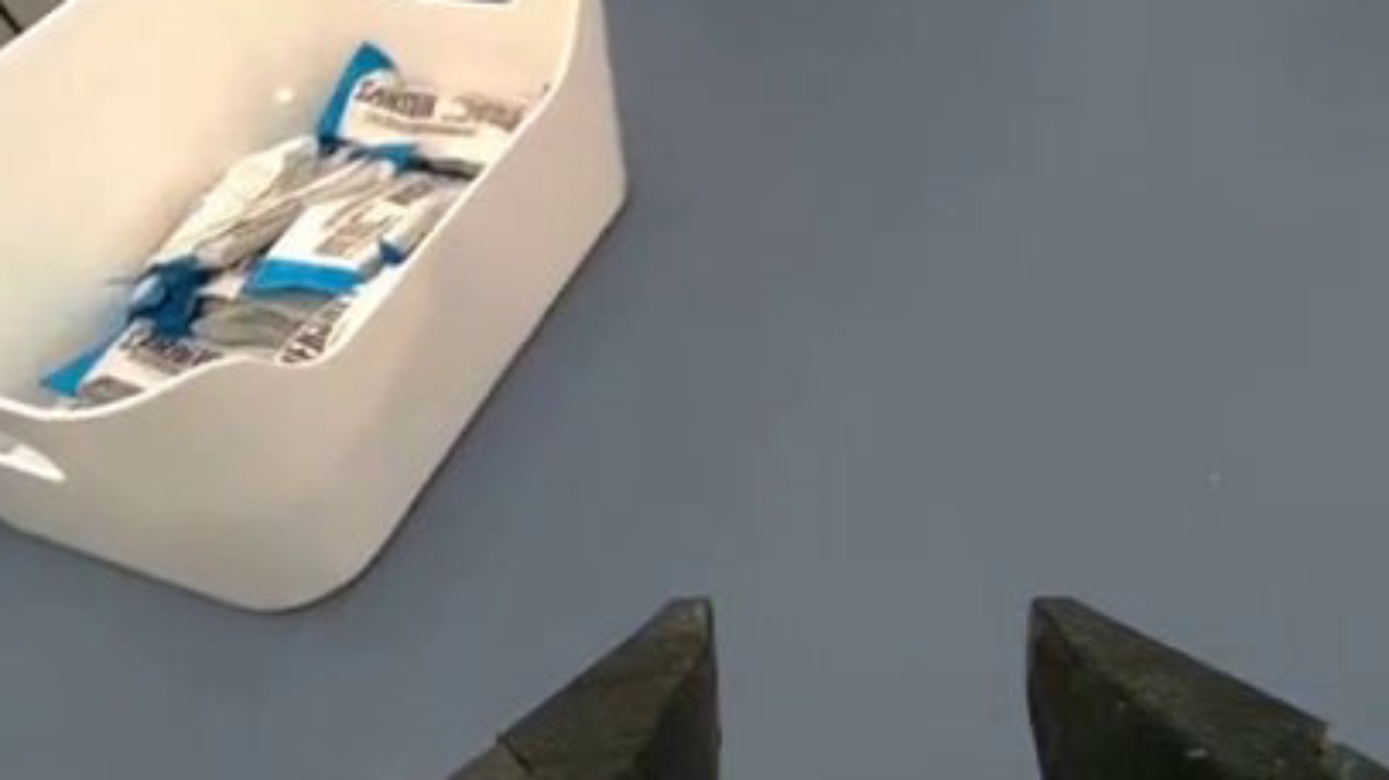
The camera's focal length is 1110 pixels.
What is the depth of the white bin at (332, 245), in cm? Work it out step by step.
Actual size ~ 15.2 cm
Opposite edges: (28, 33), (505, 366)
Size in the image = sqrt((505 - 28)**2 + (366 - 33)**2) = 582 px
Depth = focal length * actual size / size in the image = 1110 * 15.2 / 582 = 29.0 cm
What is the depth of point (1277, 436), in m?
0.263
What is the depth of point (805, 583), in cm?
25.4
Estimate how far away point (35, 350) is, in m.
0.302
